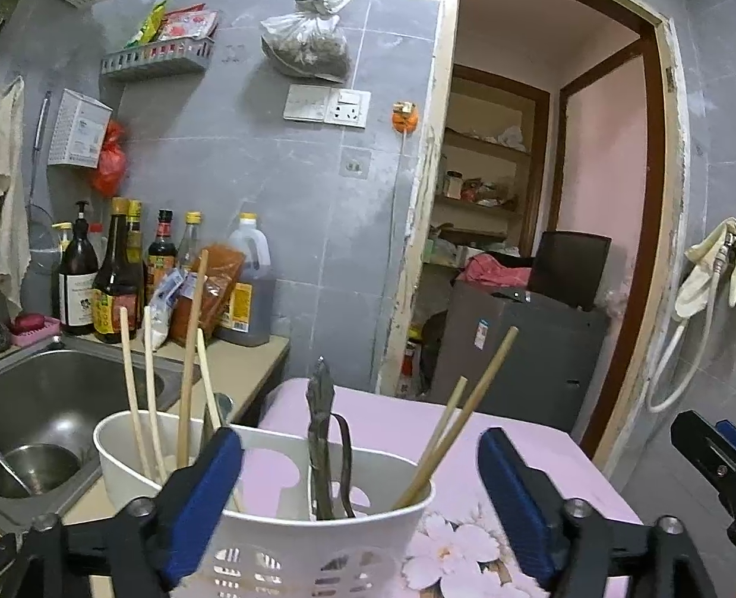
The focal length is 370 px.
- more remote of the white plastic utensil holder at column 295, row 572 and the spot at pixel column 547, row 359: the spot at pixel column 547, row 359
- more remote of the spot at pixel column 463, row 555 and the spot at pixel column 209, row 507: the spot at pixel column 463, row 555
- more remote of the spot at pixel column 182, row 518 and the spot at pixel column 545, row 146: the spot at pixel column 545, row 146
- more remote of the spot at pixel column 507, row 95 and the spot at pixel column 161, row 164: the spot at pixel column 507, row 95
- point-to-point distance the spot at pixel column 463, row 555–the white plastic utensil holder at column 295, row 572: 7.3 inches
- the spot at pixel column 545, row 146 → the spot at pixel column 161, row 164 length: 76.6 inches
